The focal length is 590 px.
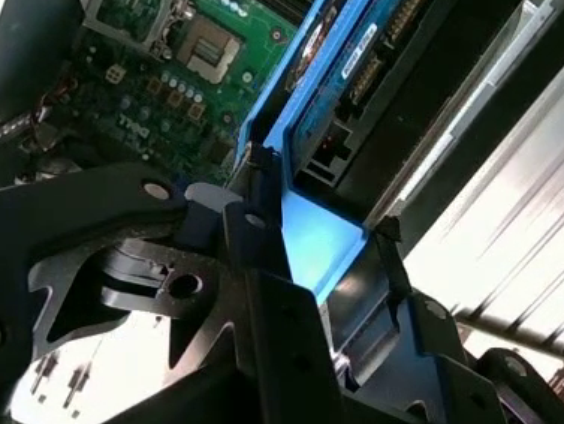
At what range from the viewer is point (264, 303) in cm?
8.9

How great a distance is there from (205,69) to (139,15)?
2.39 inches

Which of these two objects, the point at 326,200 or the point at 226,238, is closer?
the point at 226,238

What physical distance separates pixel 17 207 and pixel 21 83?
35.5 centimetres

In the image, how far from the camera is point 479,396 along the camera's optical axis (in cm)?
9.5

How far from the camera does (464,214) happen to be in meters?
0.52

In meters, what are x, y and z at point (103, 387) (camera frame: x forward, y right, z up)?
(0.616, -0.189, -0.186)

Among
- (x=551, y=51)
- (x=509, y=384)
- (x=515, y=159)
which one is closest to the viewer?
(x=509, y=384)

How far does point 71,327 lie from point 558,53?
279 mm

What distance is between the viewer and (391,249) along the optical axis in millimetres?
147

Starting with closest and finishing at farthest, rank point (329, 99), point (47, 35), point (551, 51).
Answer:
point (329, 99) < point (551, 51) < point (47, 35)

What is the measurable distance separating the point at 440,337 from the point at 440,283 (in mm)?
450

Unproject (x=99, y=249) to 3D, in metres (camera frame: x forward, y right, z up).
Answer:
(0.095, -0.029, -0.006)

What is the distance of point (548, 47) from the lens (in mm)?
295

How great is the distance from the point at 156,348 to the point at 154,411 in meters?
0.55

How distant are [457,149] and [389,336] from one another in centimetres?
21.6

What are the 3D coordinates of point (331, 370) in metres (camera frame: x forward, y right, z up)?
(0.083, 0.007, -0.023)

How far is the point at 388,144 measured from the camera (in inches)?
5.92

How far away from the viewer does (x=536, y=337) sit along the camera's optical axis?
568 mm

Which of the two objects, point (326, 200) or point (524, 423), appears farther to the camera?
point (326, 200)

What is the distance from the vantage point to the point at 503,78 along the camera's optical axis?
0.997 feet

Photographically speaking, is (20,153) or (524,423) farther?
(20,153)

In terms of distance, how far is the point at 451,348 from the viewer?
0.372 ft
